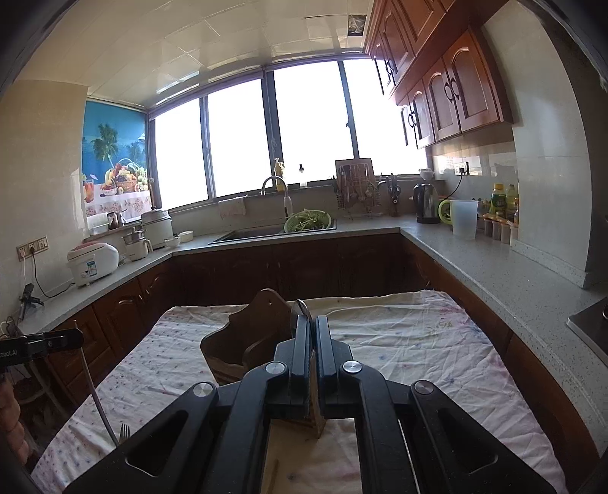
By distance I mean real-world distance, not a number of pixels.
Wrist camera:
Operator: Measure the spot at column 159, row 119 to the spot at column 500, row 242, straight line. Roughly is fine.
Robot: Best guess: 2.99 meters.
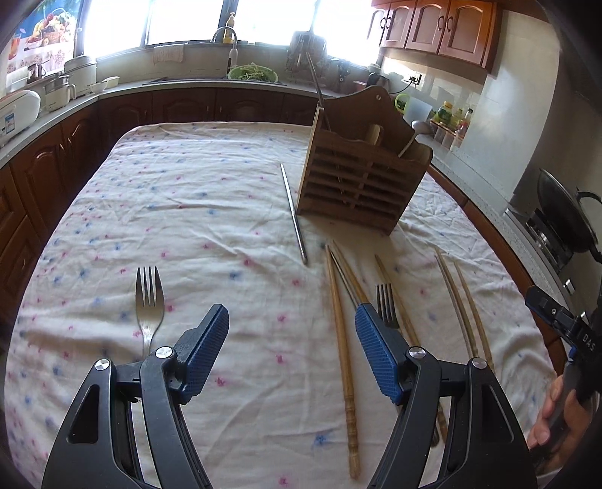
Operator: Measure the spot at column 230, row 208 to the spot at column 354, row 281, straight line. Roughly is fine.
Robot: Best guess: 0.17 meters.
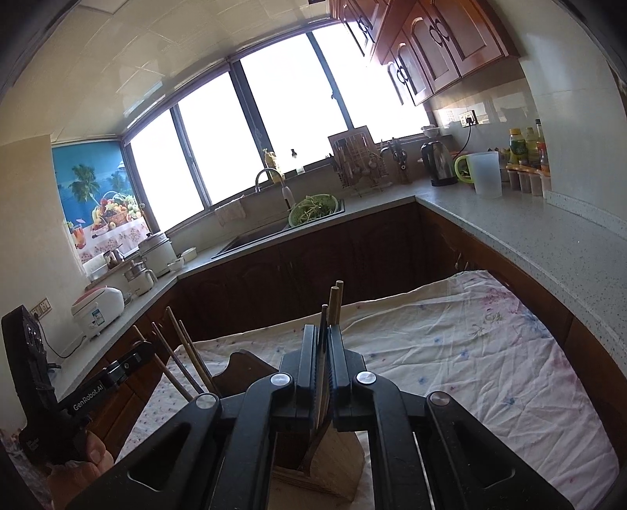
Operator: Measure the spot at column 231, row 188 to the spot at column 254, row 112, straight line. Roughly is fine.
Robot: Best guess: 0.66 meters.
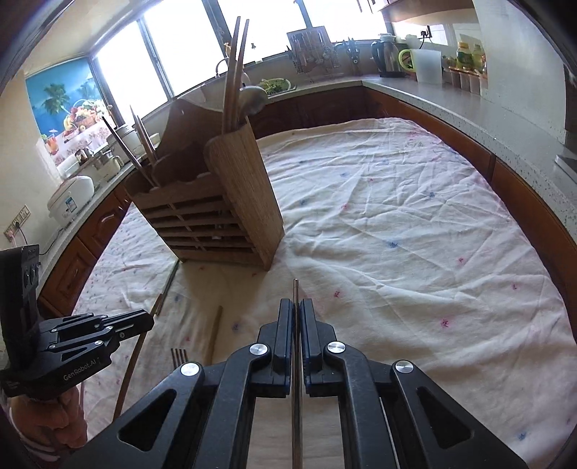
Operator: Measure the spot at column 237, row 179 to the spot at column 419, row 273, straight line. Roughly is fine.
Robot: Best guess: 0.18 meters.
